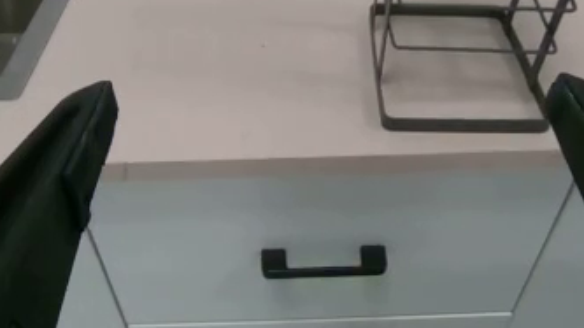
How far off is point x=97, y=60 from point x=395, y=307? In cm, please. 34.2 cm
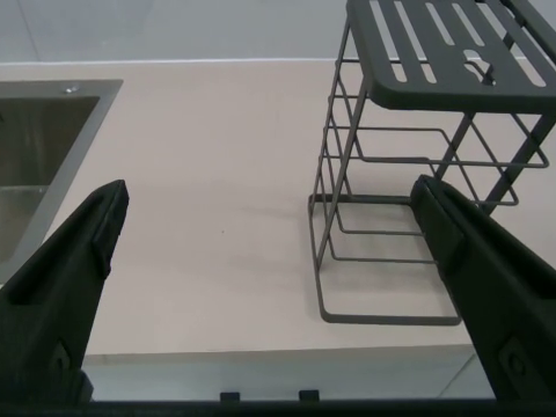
How far off is the pale beige worktop @ x=222, y=174 from point x=285, y=17? In cm, please. 38.4 cm
